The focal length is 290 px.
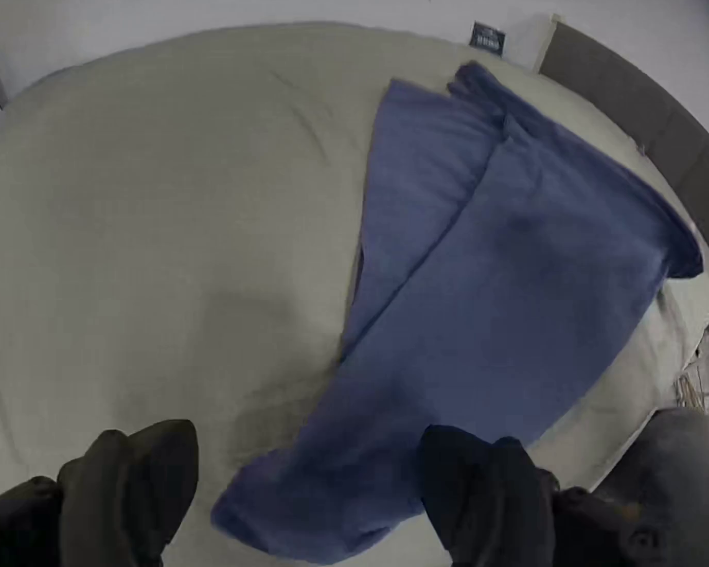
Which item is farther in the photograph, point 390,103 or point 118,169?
point 390,103

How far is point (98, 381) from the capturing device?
10.8 cm

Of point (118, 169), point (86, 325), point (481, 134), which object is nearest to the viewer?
point (86, 325)

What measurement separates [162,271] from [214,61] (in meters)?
0.423

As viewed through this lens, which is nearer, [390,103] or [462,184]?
[462,184]

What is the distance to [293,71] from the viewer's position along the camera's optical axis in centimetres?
32.8

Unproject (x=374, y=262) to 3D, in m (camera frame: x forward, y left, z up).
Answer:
(0.175, -0.012, 0.013)

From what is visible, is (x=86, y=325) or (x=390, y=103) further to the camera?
(x=390, y=103)

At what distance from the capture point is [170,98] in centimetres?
26.1

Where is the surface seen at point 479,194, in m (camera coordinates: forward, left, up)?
(0.211, -0.099, 0.069)

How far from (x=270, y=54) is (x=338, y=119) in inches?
10.91

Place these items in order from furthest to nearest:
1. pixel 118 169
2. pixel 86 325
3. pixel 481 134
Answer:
pixel 481 134, pixel 118 169, pixel 86 325

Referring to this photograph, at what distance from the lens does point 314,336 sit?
0.144 metres

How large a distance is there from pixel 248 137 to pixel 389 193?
0.429ft

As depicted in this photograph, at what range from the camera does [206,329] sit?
13.5 cm

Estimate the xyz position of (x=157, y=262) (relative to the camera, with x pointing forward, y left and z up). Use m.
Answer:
(0.149, 0.118, 0.014)

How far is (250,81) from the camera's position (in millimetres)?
296

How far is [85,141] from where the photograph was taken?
0.205 meters

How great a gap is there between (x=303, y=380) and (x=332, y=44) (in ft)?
2.037

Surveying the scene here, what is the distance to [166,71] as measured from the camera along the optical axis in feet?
1.054

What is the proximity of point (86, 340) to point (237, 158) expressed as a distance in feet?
0.564

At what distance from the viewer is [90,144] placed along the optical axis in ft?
0.665

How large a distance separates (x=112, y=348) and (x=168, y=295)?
0.149 ft
